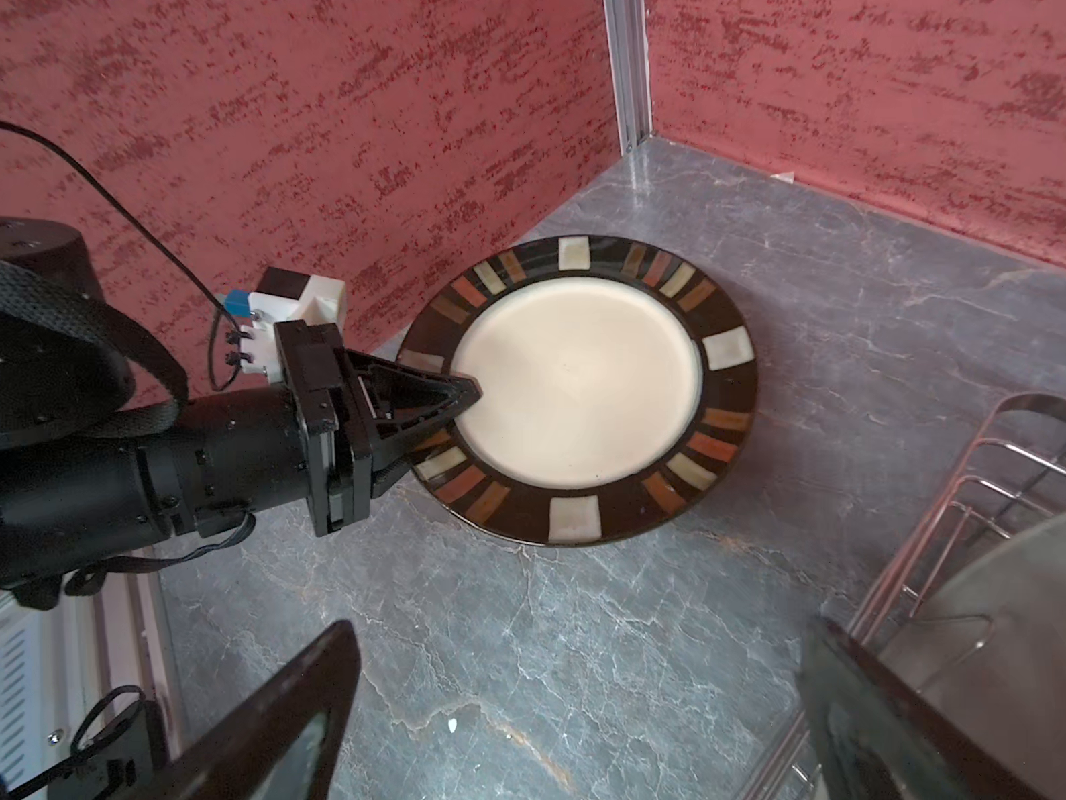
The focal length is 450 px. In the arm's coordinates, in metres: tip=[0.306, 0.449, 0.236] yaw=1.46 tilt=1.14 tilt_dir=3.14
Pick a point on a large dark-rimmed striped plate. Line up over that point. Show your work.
Large dark-rimmed striped plate: at (528, 513)
Spot straight below the gripper: (652, 725)
Offset right in the picture ≈ -0.048 m
Offset up in the picture ≈ 0.082 m
Picture right, in the arm's axes = (cos(yaw), sin(yaw)) = (cos(1.46), sin(1.46)) = (0.111, 0.994)
Picture up, in the arm's axes = (-sin(yaw), cos(yaw)) = (-0.994, 0.111)
Move = offset right × picture right + offset up × picture up = -0.048 × (0.111, 0.994) + 0.082 × (-0.994, 0.111) = (-0.087, -0.039) m
Goal = tip + move = (0.306, 0.449) + (-0.087, -0.039) = (0.219, 0.410) m
Distance to move = √((-0.087)² + (-0.039)²) = 0.095 m
Lined up already (within 0.02 m)? 0.095 ≥ 0.02, so no
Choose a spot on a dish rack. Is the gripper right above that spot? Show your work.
Dish rack: at (1024, 474)
Spot straight below the gripper: (652, 725)
Offset right in the picture ≈ 0.257 m
Offset up in the picture ≈ 0.123 m
Picture right, in the arm's axes = (cos(yaw), sin(yaw)) = (cos(1.46), sin(1.46)) = (0.111, 0.994)
Picture up, in the arm's axes = (-sin(yaw), cos(yaw)) = (-0.994, 0.111)
Move = offset right × picture right + offset up × picture up = 0.257 × (0.111, 0.994) + 0.123 × (-0.994, 0.111) = (-0.094, 0.269) m
Goal = tip + move = (0.306, 0.449) + (-0.094, 0.269) = (0.212, 0.718) m
Distance to move = √((-0.094)² + 0.269²) = 0.285 m
Lined up (within 0.02 m)? 0.285 ≥ 0.02, so no
